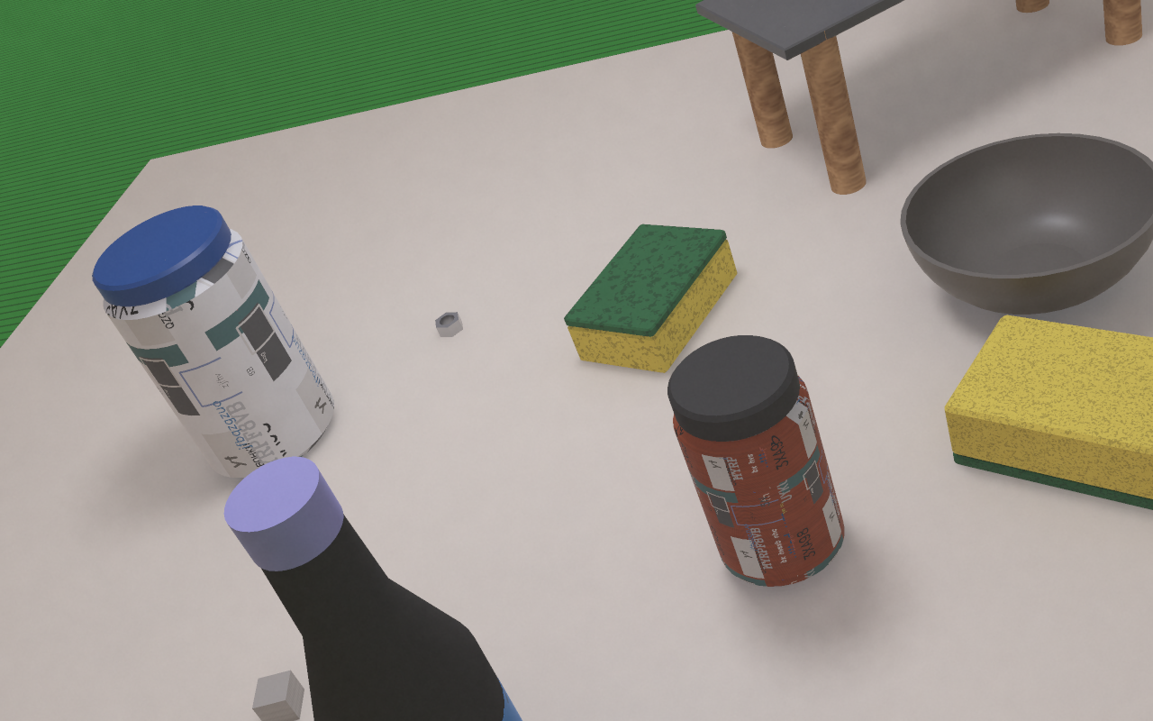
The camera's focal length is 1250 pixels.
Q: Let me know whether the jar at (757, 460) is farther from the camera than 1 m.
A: no
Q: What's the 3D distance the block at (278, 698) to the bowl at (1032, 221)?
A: about 0.483 m
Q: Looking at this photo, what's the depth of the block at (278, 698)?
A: about 0.602 m
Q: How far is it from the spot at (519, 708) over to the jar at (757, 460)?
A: about 0.163 m
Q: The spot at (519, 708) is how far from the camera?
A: about 0.571 m
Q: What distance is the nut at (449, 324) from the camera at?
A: about 0.822 m
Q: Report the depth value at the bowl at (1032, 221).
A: about 0.711 m
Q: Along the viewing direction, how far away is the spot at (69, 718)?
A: about 0.660 m
